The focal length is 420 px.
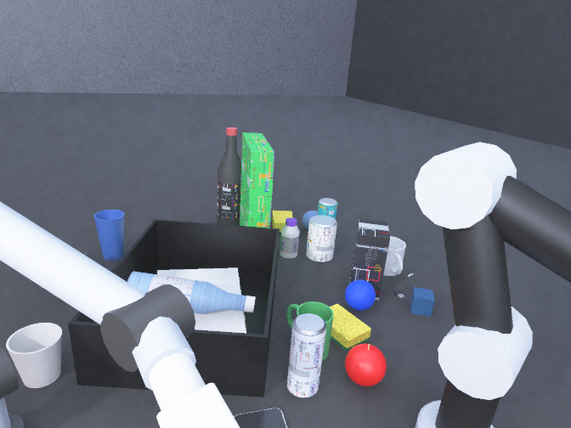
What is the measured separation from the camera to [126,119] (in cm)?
267.1

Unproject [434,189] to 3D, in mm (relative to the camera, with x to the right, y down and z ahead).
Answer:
(175, -28, 485)

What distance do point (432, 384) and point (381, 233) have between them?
1.065 ft

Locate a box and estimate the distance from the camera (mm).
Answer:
(370,253), 919 mm

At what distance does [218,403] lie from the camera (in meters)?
0.325

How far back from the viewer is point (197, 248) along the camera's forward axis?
102.1cm

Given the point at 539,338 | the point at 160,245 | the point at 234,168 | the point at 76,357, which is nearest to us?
the point at 76,357

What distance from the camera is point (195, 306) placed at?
761 millimetres

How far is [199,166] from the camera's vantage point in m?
1.846

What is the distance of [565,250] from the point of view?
18.01 inches

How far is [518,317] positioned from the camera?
0.541 meters

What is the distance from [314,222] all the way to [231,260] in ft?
0.761

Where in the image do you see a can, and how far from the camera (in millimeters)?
[321,239], 1077 millimeters

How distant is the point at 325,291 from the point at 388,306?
147mm

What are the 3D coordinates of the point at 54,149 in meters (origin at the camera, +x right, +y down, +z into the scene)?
(-1.050, -0.296, 1.927)

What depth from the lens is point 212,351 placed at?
0.645m

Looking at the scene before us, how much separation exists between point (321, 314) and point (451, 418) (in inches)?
11.39

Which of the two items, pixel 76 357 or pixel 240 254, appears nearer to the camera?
pixel 76 357

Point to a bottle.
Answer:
(229,182)

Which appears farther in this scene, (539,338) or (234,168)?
(234,168)

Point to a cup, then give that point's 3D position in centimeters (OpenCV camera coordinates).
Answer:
[40, 362], at (-37.4, 22.6, 64.6)
